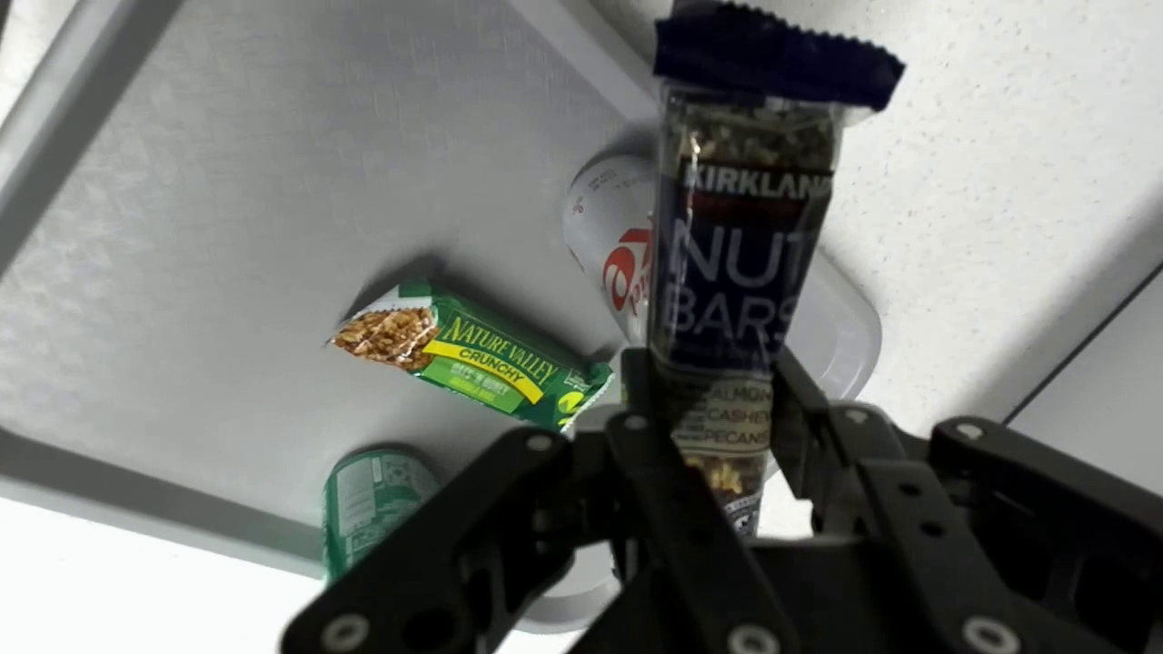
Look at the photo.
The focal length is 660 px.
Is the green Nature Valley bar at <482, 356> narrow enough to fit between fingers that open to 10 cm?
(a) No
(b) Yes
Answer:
(b)
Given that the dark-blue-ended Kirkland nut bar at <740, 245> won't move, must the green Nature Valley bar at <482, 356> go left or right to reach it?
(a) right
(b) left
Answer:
(a)
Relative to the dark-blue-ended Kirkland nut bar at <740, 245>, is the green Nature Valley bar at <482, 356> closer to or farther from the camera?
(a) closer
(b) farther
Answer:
(b)
